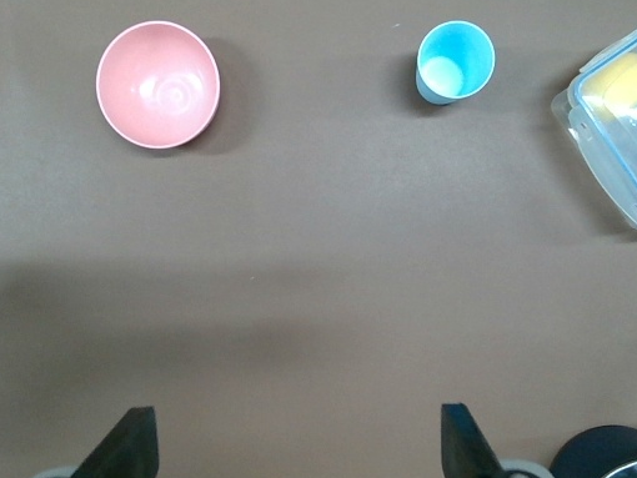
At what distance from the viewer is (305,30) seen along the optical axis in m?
0.557

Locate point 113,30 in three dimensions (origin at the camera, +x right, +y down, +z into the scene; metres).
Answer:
(-0.241, -0.245, 0.570)

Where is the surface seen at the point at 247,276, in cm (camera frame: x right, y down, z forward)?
(-8.4, 4.5, 58.2)

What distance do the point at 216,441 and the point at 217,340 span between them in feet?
0.419

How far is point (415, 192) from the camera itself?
56.5cm

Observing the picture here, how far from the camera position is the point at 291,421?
0.593 m

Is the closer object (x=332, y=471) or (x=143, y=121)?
(x=143, y=121)

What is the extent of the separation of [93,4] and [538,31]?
0.521 meters

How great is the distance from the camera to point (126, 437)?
13.0cm

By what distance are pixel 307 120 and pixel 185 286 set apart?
0.808ft

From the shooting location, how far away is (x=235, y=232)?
0.579m

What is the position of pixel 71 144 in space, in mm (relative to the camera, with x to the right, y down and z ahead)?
(-295, -114, 583)

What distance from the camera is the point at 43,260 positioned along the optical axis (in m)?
0.595

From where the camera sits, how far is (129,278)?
59.1 cm

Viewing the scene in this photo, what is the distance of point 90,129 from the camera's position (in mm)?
580

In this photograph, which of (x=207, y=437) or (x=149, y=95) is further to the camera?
(x=207, y=437)

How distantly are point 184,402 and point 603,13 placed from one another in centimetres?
67.7

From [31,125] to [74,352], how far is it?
280 millimetres

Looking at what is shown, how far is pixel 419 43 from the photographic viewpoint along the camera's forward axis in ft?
1.812

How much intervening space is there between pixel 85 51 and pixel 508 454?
2.308 ft
